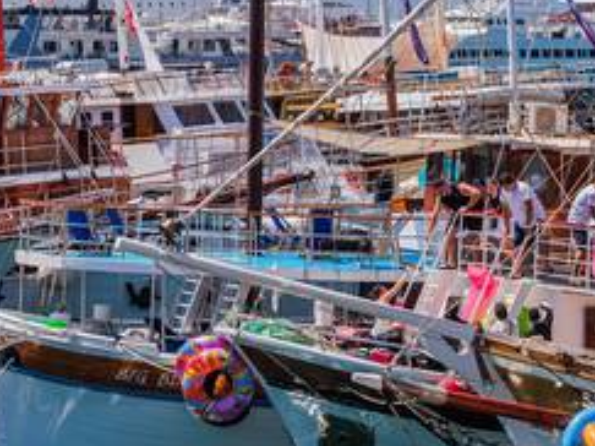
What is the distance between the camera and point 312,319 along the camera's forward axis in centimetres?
3397

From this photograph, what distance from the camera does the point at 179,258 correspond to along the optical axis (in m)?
23.7

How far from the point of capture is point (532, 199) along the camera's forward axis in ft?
93.3

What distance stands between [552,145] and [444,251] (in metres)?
6.86

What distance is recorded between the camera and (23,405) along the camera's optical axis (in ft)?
101

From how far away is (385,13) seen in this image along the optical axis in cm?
5445

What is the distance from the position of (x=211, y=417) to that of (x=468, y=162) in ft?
27.3

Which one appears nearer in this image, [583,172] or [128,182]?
[583,172]

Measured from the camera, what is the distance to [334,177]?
42880 millimetres

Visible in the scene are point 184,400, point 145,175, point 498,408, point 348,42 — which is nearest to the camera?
point 498,408

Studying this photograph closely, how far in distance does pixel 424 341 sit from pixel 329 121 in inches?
1117

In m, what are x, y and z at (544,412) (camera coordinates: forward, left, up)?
(23.24, -2.46, -1.89)

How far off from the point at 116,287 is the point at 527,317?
1017 cm

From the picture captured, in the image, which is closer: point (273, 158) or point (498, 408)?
point (498, 408)

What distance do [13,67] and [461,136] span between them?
23741 mm

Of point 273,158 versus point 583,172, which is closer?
point 583,172

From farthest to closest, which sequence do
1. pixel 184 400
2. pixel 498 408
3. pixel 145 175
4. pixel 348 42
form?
pixel 348 42 → pixel 145 175 → pixel 184 400 → pixel 498 408

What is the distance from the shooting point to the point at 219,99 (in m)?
48.5

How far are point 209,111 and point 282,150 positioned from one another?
178 inches

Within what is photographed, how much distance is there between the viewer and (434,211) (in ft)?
106

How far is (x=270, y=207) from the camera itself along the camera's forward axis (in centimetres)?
3434

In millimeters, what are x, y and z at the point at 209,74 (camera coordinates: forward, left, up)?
(49803, 1892, 3180)

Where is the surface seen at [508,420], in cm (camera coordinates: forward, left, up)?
(2366, -213, -200)
